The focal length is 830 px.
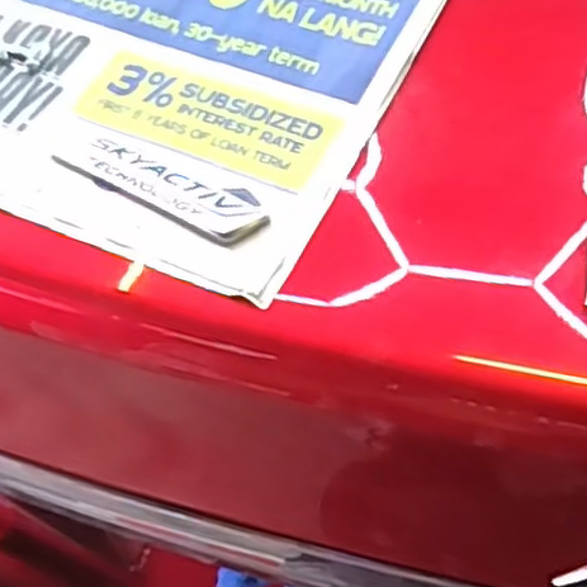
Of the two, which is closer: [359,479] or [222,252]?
[222,252]

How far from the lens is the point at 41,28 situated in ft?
1.440

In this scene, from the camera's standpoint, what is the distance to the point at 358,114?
37.7 centimetres

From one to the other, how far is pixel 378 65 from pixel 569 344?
0.547 ft

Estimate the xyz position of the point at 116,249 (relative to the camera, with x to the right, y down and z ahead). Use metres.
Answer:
(-0.074, -0.019, 0.353)

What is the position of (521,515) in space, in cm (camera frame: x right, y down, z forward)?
(22.3, 21.6, 80.9)

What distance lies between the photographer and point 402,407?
1.027 ft

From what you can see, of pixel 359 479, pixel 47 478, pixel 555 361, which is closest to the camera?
pixel 555 361

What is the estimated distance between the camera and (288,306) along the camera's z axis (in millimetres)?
330

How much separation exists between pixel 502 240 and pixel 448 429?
80 mm

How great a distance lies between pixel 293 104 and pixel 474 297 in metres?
0.133

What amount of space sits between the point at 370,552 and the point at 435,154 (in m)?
0.604

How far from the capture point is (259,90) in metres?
0.394

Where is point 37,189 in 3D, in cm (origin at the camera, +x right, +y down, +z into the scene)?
(-11.5, -4.7, 38.0)

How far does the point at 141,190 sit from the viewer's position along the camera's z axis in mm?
365

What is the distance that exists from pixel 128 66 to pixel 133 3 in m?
0.048

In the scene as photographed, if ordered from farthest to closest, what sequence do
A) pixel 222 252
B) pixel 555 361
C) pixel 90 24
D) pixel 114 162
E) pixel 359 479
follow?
1. pixel 359 479
2. pixel 90 24
3. pixel 114 162
4. pixel 222 252
5. pixel 555 361

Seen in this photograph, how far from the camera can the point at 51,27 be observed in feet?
1.435

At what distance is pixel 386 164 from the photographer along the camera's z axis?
359 millimetres

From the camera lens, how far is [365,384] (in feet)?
1.028

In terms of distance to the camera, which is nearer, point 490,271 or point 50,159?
point 490,271

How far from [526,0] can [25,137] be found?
9.92 inches
